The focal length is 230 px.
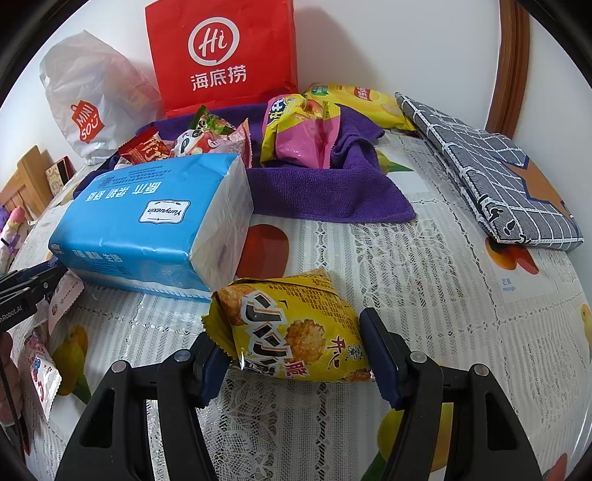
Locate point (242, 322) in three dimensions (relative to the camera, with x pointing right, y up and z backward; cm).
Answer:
(-2.1, -3.1, -8.3)

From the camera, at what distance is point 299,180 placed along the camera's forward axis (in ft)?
0.514

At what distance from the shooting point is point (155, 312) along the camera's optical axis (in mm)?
125

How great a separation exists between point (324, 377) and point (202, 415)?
0.219 ft

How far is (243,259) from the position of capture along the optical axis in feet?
0.498

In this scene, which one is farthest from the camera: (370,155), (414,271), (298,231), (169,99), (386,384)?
(169,99)

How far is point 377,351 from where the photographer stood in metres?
0.080

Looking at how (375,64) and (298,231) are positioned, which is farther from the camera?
(375,64)

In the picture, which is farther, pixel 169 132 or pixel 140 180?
pixel 169 132

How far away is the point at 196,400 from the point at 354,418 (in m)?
0.075

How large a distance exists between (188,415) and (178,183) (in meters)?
0.111

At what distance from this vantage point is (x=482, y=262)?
0.137 m

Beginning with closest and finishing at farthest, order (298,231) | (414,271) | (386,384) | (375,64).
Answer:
(386,384) < (414,271) < (298,231) < (375,64)

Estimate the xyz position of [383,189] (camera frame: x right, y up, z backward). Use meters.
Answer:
(0.070, 0.041, -0.171)

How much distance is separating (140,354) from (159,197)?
9.5cm

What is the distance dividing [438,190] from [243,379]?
0.767ft

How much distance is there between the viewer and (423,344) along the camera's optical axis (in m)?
0.106

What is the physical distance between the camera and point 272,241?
0.531 feet

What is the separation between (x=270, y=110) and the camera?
0.208m

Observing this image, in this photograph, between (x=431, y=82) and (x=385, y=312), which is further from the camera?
(x=431, y=82)

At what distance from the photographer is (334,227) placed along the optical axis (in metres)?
0.169

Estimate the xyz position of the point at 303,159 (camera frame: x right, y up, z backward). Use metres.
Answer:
(0.006, 0.074, -0.201)

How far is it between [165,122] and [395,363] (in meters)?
0.434
